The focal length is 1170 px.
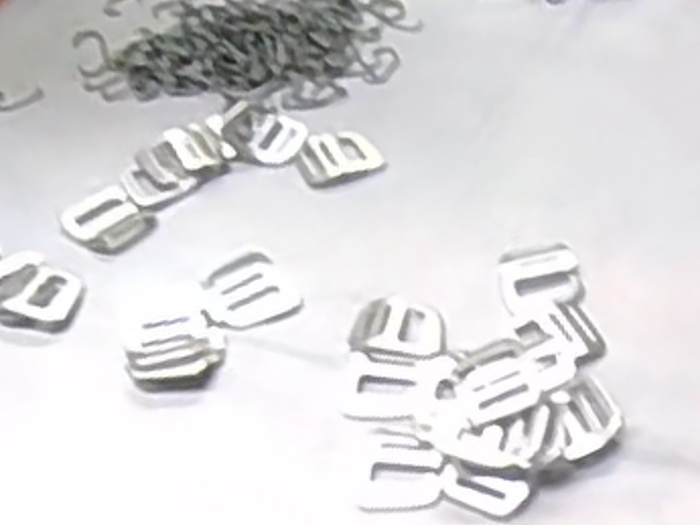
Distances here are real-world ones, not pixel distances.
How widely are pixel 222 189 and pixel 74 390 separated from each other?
0.158m

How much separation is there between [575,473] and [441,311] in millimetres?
122

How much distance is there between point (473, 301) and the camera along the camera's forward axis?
23.63 inches

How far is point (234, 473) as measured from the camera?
21.76 inches

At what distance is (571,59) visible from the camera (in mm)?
742

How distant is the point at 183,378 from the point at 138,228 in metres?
0.128

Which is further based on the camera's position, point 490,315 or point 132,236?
point 132,236

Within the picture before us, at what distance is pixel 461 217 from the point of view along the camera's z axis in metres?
0.649

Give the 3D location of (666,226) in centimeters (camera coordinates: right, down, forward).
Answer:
(17.2, -2.0, 62.1)

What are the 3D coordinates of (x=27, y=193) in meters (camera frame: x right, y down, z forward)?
(-0.189, -0.040, 0.729)

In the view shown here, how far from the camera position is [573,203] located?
63.9 cm

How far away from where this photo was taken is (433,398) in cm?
55.2

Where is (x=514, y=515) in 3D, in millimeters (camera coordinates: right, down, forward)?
(72, 111, 504)

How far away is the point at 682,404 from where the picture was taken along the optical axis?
1.751 ft

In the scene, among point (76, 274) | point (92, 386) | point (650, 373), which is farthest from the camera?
point (76, 274)

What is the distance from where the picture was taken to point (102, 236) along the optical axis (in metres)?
0.684

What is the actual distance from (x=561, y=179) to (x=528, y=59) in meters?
0.127

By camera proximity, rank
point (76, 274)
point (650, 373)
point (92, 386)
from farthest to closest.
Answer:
point (76, 274), point (92, 386), point (650, 373)

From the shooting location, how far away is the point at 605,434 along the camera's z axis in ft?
1.702

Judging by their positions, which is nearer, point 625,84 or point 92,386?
point 92,386

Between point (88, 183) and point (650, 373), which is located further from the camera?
point (88, 183)

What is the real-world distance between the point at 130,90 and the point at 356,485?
14.52 inches

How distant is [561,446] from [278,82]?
35.2 centimetres
